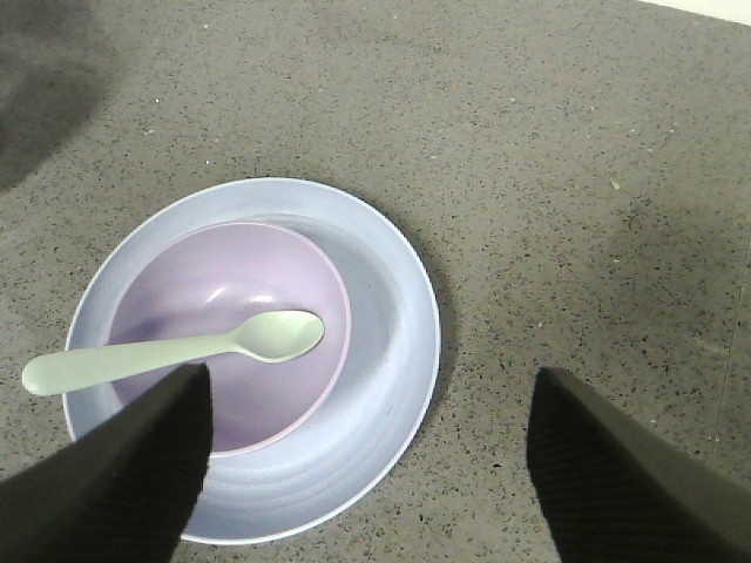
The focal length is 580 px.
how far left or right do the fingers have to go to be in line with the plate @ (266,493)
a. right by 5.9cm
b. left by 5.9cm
b
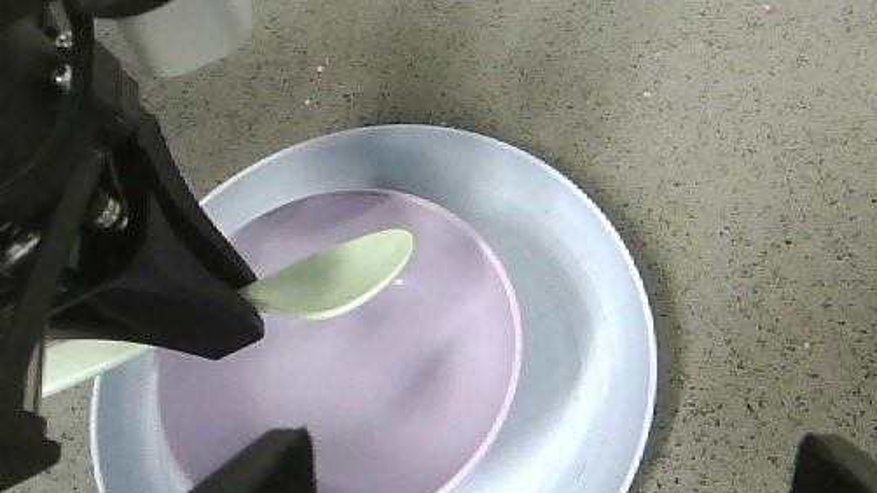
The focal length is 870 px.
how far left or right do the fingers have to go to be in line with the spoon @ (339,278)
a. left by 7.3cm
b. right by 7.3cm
a
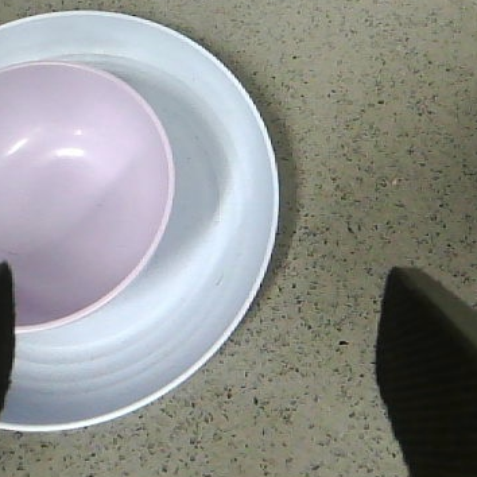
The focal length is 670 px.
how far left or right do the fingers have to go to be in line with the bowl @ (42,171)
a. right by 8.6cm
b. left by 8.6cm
b
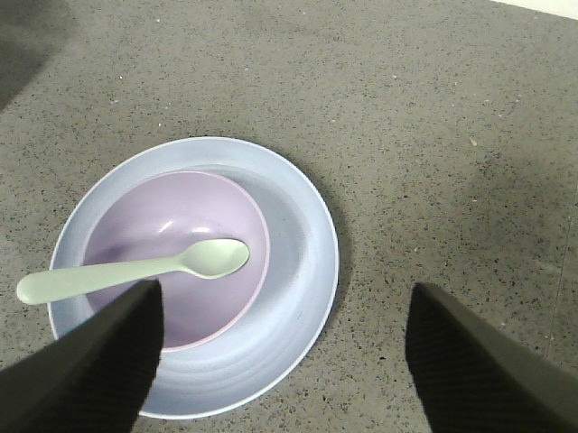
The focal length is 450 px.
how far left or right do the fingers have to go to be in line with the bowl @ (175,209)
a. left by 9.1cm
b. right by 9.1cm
a
